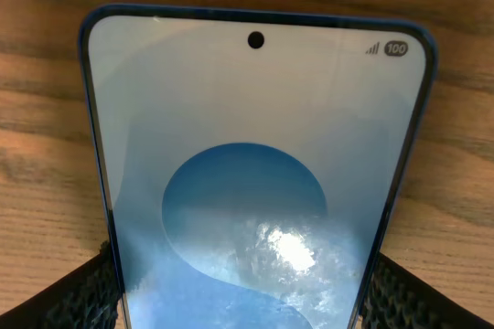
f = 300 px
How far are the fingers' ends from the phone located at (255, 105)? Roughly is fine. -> 0.06 metres.
